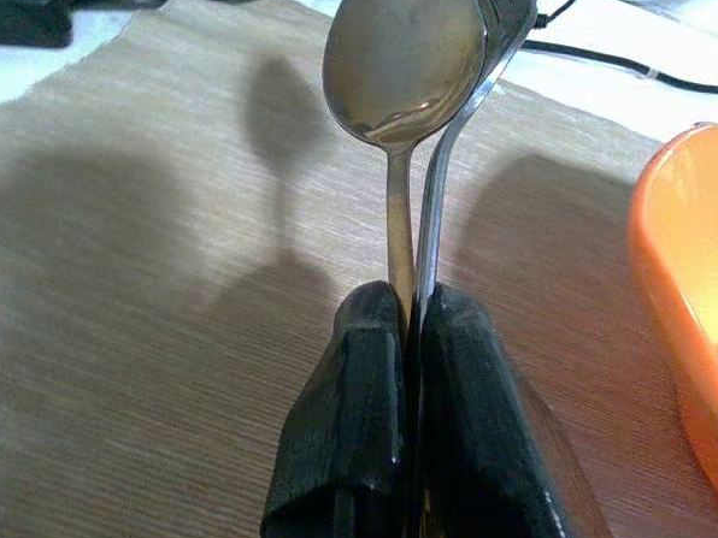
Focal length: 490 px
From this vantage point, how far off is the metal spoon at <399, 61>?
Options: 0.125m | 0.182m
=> 0.125m
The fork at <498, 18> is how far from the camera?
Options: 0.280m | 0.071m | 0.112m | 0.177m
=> 0.112m
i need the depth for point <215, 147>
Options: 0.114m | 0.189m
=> 0.189m
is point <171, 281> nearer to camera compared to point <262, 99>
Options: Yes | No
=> Yes
